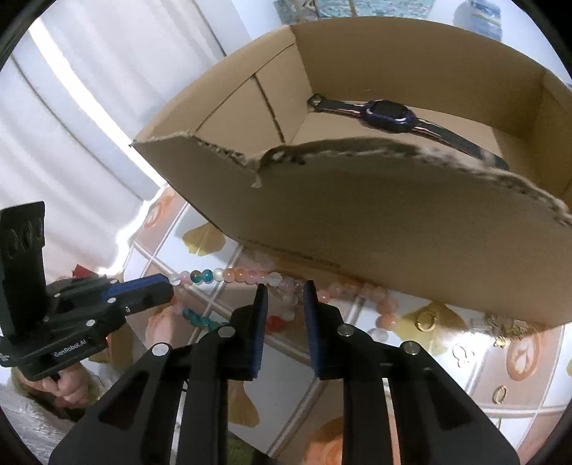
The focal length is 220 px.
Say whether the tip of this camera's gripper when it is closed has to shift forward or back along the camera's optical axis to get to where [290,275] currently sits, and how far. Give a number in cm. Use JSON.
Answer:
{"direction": "forward", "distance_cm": 2.6}

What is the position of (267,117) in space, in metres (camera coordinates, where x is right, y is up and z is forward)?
(-0.015, 0.109, 0.180)

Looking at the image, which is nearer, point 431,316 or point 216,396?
point 216,396

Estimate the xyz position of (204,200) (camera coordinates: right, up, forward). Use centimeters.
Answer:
(-4.5, 2.0, 11.8)

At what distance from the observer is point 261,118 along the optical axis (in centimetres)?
17.2

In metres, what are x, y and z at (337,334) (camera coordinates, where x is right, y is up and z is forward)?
(0.021, -0.037, 0.076)

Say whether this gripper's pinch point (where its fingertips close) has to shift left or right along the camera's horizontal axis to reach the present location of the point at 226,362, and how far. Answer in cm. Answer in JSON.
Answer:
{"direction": "left", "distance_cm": 2.1}

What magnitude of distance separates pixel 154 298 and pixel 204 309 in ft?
0.139

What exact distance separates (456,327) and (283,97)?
0.805 ft

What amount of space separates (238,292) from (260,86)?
17.2 centimetres

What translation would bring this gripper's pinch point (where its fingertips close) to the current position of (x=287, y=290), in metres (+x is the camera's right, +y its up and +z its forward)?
(0.002, 0.000, 0.018)

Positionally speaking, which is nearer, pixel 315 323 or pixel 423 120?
pixel 315 323

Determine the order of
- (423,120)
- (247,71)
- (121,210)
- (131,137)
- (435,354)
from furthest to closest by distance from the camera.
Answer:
(121,210)
(131,137)
(423,120)
(247,71)
(435,354)

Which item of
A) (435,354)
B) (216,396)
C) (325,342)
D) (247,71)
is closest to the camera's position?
(216,396)

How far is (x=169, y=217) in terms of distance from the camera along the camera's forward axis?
9.17 inches

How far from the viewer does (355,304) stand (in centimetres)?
13.3

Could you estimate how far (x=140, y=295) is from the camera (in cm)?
13.9

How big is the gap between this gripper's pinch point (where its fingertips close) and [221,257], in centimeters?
8.0

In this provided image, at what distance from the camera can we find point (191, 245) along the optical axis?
0.662 ft

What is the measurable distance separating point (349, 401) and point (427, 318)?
0.098 metres

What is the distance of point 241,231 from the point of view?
0.466 feet

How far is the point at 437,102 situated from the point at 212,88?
0.240 metres

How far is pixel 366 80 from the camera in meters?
0.198

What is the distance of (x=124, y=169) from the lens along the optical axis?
897 millimetres

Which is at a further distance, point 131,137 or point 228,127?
point 131,137

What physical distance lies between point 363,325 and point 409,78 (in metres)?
0.253

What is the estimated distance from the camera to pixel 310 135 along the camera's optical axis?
0.710 ft
